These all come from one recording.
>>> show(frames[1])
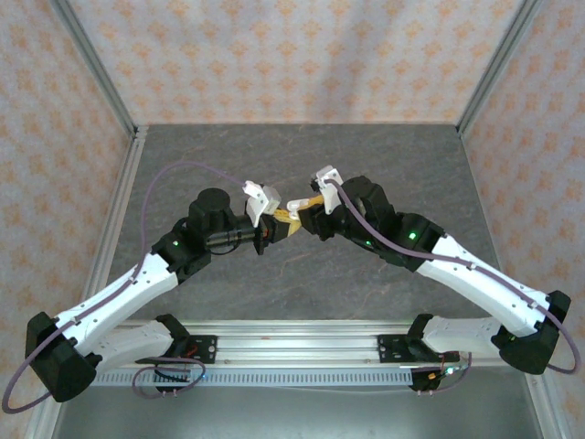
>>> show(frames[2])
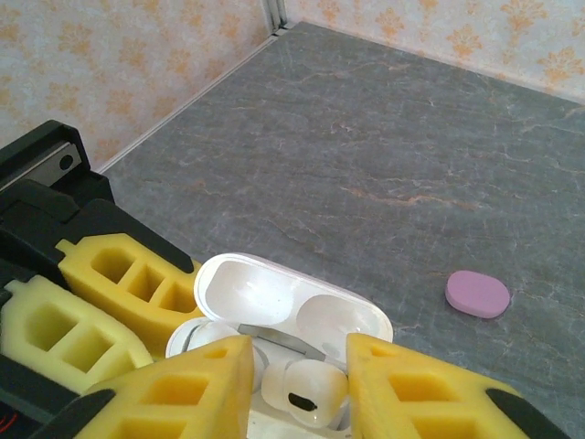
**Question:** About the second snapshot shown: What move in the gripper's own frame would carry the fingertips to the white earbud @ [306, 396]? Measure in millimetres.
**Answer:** 2 to the right, then 10 down, then 6 back

